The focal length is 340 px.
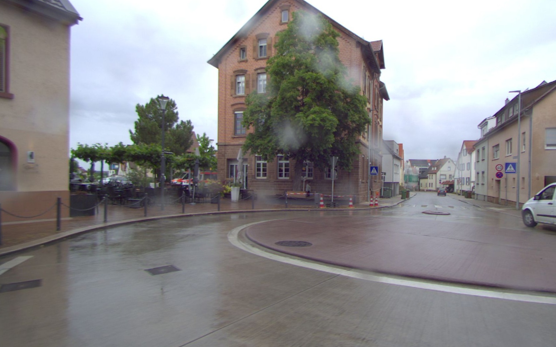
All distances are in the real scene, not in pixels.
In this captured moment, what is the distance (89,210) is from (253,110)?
12.7 metres

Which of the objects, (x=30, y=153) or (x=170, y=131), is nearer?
(x=30, y=153)

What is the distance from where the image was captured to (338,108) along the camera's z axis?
22688 mm

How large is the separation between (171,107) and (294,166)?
30.2m

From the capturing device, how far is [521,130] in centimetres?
2490

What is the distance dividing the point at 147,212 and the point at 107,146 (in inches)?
401

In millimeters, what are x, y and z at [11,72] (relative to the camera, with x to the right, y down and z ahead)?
(-7994, -2934, 10832)

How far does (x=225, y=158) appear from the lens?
31.9m

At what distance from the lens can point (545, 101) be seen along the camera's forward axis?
73.1 feet

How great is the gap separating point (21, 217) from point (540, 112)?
28798mm

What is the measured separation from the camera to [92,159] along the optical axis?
77.5ft

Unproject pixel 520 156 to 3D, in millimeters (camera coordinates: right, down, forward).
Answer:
(20446, -1394, 27552)

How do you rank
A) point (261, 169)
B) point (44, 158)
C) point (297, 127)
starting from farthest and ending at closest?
1. point (261, 169)
2. point (297, 127)
3. point (44, 158)

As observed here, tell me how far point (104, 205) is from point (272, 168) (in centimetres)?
1936

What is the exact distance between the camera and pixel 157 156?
61.1 feet

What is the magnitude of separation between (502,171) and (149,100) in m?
42.6

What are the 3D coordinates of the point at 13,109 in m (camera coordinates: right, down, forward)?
(-7.99, -1.86, 10.90)

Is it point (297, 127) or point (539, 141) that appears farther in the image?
point (539, 141)

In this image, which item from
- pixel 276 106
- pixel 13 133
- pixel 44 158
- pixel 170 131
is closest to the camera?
pixel 13 133

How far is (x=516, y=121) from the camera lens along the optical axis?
76.1ft

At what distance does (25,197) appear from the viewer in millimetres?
11163

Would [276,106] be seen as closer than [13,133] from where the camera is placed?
No

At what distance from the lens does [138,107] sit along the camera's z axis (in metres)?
48.1
